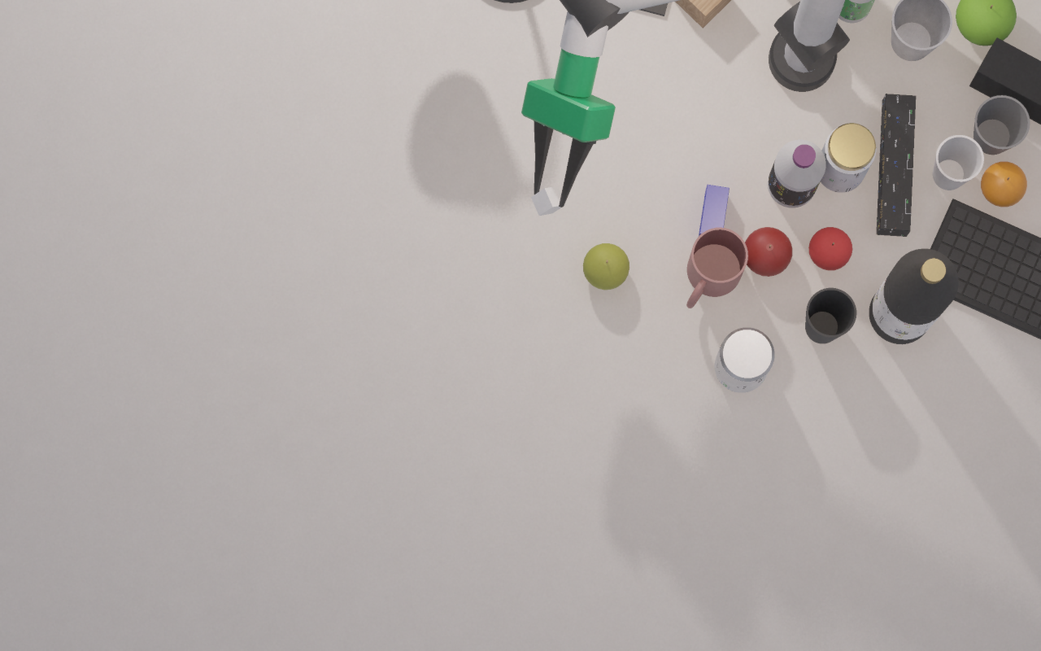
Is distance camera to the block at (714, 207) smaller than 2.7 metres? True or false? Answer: false
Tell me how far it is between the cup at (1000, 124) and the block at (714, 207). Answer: approximately 0.43 metres
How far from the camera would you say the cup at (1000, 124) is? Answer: approximately 3.84 metres
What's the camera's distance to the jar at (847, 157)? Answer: approximately 3.69 metres
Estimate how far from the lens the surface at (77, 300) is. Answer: approximately 3.80 metres
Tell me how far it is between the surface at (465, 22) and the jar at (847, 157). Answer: approximately 0.59 metres
